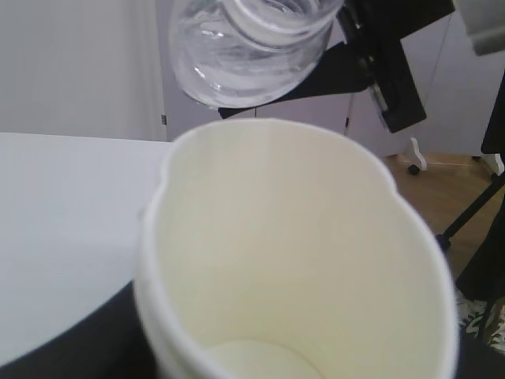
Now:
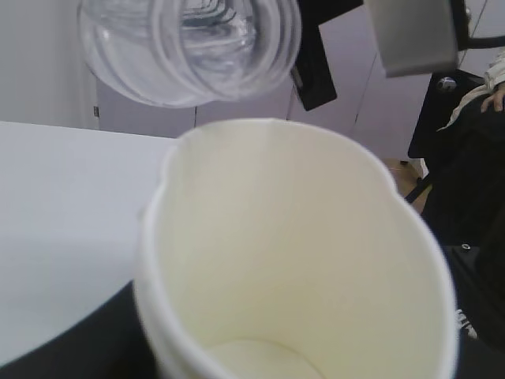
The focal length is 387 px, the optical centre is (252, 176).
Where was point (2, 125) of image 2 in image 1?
[92, 142]
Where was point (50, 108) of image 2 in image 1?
[123, 120]
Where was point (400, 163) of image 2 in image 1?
[472, 158]
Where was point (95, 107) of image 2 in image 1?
[163, 116]
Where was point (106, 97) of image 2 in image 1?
[172, 106]
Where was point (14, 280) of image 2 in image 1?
[114, 283]
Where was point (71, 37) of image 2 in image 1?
[140, 53]
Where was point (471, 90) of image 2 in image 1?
out of view
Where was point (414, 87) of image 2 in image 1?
[486, 77]
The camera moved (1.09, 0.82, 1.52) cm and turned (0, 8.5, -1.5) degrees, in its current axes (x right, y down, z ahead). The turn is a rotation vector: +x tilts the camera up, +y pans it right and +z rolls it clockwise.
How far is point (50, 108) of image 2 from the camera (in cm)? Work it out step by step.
In image 1: (123, 120)
Lens distortion: small
Without the rotation = (123, 120) rotated by (0, -8.5, 1.5) degrees = (57, 112)
Shift in x = 57 - 50 = 7 px, too small to triangulate
Depth: about 106.8 cm
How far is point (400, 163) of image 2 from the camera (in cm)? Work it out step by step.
In image 1: (472, 158)
Lens distortion: small
Without the rotation = (472, 158) rotated by (0, -8.5, 1.5) degrees = (402, 164)
Shift in x = 402 - 400 = 2 px, too small to triangulate
Depth: about 185.1 cm
